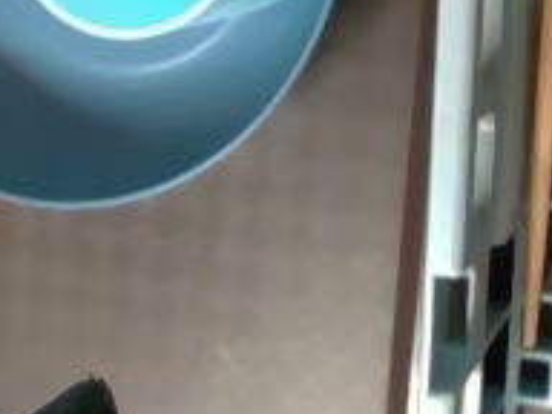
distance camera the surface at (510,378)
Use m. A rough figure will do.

0.31 meters

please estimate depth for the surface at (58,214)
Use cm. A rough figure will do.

38 centimeters

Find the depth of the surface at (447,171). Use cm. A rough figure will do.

22 centimeters

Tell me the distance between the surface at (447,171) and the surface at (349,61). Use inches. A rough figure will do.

5 inches

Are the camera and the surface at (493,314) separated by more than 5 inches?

yes

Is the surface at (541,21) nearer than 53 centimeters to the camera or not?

yes

